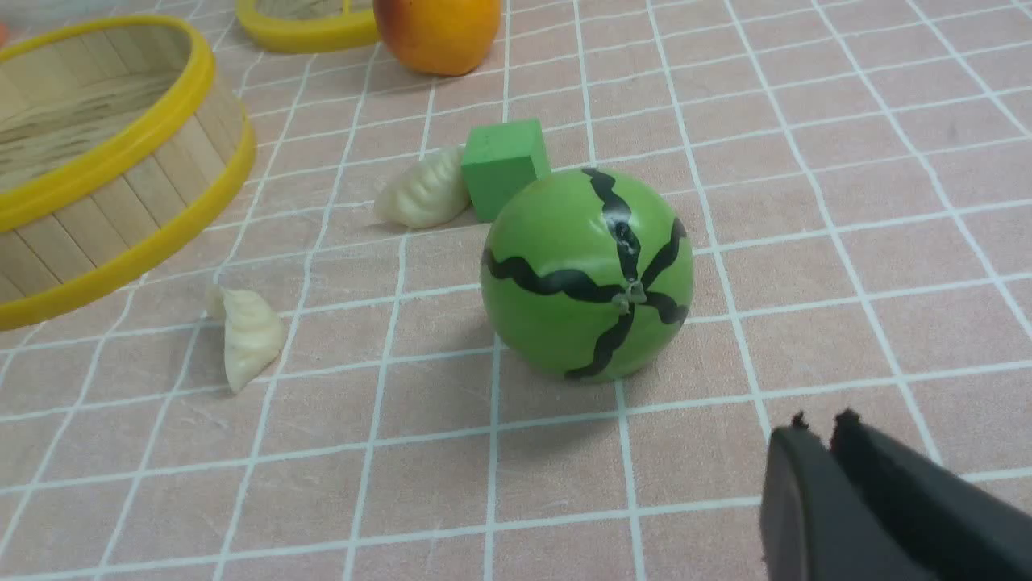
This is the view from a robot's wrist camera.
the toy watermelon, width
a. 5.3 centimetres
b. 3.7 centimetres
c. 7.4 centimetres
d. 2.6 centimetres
c
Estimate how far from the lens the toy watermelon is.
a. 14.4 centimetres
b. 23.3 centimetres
b
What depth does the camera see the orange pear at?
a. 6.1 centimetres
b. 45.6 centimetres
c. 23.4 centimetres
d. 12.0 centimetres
b
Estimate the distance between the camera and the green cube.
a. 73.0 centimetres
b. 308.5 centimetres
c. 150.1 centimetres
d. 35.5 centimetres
d
